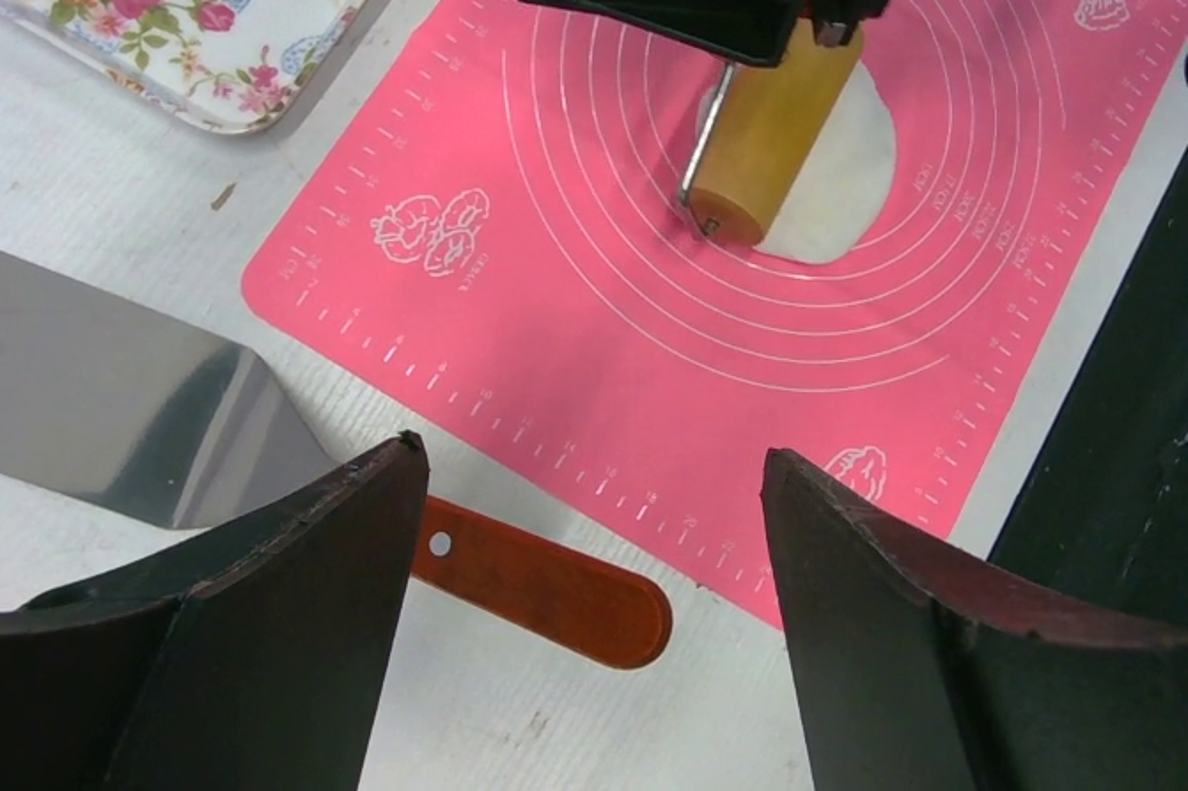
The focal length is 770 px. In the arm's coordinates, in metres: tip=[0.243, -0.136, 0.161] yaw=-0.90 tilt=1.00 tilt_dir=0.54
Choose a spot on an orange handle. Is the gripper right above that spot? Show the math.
Orange handle: pixel (555, 591)
Where the gripper would land: (524, 456)
Gap right in the picture ≈ 0.003 m
Gap up in the picture ≈ -0.037 m
Picture right, in the arm's axes = (cos(yaw), sin(yaw)) = (cos(-0.90), sin(-0.90)) = (0.622, -0.783)
Picture up, in the arm's axes = (-sin(yaw), cos(yaw)) = (0.783, 0.622)
Move = gap right * picture right + gap up * picture up = 0.003 * (0.622, -0.783) + (-0.037) * (0.783, 0.622) = (-0.027, -0.025) m
Target = tip + move = (0.243, -0.136) + (-0.027, -0.025) = (0.216, -0.161) m
Length of the move = sqrt((-0.027)^2 + (-0.025)^2) = 0.037 m
Lined up (within 0.02 m)? 0.037 >= 0.02, so no
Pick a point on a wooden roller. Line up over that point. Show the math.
Wooden roller: pixel (759, 139)
Where the gripper would land: (524, 456)
Gap right in the picture ≈ 0.080 m
Gap up in the picture ≈ 0.119 m
Picture right, in the arm's axes = (cos(yaw), sin(yaw)) = (cos(-0.90), sin(-0.90)) = (0.622, -0.783)
Picture up, in the arm's axes = (-sin(yaw), cos(yaw)) = (0.783, 0.622)
Move = gap right * picture right + gap up * picture up = 0.080 * (0.622, -0.783) + 0.119 * (0.783, 0.622) = (0.143, 0.011) m
Target = tip + move = (0.243, -0.136) + (0.143, 0.011) = (0.386, -0.125) m
Length of the move = sqrt(0.143^2 + 0.011^2) = 0.143 m
Lined up to begin with (within 0.02 m)? 0.143 >= 0.02, so no
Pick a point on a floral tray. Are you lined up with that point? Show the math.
Floral tray: pixel (210, 18)
Where the gripper would land: (524, 456)
Gap right in the picture ≈ -0.123 m
Gap up in the picture ≈ 0.164 m
Picture right, in the arm's axes = (cos(yaw), sin(yaw)) = (cos(-0.90), sin(-0.90)) = (0.622, -0.783)
Picture up, in the arm's axes = (-sin(yaw), cos(yaw)) = (0.783, 0.622)
Move = gap right * picture right + gap up * picture up = -0.123 * (0.622, -0.783) + 0.164 * (0.783, 0.622) = (0.052, 0.198) m
Target = tip + move = (0.243, -0.136) + (0.052, 0.198) = (0.295, 0.062) m
Length of the move = sqrt(0.052^2 + 0.198^2) = 0.205 m
Lined up (within 0.02 m)? 0.205 >= 0.02, so no
